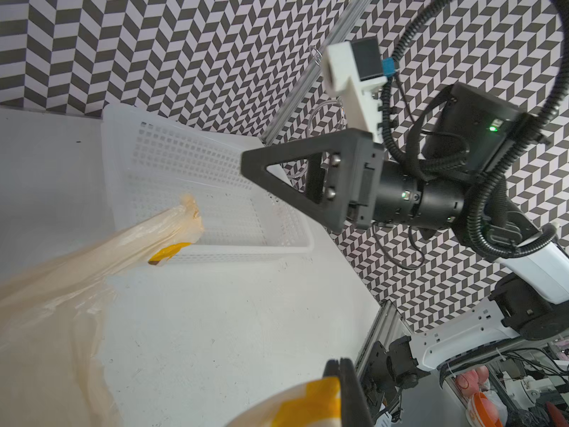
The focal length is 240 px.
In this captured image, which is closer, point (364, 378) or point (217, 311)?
point (217, 311)

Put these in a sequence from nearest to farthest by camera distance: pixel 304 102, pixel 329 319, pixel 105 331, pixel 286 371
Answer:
pixel 105 331 < pixel 286 371 < pixel 329 319 < pixel 304 102

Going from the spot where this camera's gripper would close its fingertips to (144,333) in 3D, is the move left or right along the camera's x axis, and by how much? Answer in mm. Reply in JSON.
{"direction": "left", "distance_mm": 209}

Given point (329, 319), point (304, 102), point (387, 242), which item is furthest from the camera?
point (304, 102)

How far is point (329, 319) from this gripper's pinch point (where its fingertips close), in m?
0.546

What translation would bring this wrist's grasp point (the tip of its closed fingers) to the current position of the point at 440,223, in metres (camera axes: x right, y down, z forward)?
(0.138, -0.045, 0.121)

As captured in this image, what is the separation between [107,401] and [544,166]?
918 mm

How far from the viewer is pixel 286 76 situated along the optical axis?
76.3 cm

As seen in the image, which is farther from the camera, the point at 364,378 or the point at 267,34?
the point at 267,34

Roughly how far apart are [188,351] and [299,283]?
290 millimetres

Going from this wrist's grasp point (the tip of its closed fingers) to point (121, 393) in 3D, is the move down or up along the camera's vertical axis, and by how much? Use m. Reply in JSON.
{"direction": "down", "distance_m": 0.151}

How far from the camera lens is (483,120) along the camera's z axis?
167mm

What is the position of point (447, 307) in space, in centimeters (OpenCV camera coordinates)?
(51.0, 27.5, 66.6)

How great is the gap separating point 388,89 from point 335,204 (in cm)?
11.9

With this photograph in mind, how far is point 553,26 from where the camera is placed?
45.1 centimetres

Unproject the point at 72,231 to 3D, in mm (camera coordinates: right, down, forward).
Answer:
(-304, 26, 401)

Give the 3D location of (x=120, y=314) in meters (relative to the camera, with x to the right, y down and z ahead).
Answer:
(-0.223, 0.133, 0.366)

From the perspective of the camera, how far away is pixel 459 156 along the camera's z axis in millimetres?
177

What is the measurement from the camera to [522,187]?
525mm

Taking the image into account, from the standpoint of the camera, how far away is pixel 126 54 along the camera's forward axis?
502 mm

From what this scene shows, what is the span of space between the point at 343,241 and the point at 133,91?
679 millimetres

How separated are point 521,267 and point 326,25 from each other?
0.746 m

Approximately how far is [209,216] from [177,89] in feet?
0.946

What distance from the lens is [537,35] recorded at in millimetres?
468

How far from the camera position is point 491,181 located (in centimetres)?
17.9

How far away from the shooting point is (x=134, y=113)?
462 millimetres

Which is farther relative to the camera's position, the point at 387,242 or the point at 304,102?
the point at 304,102
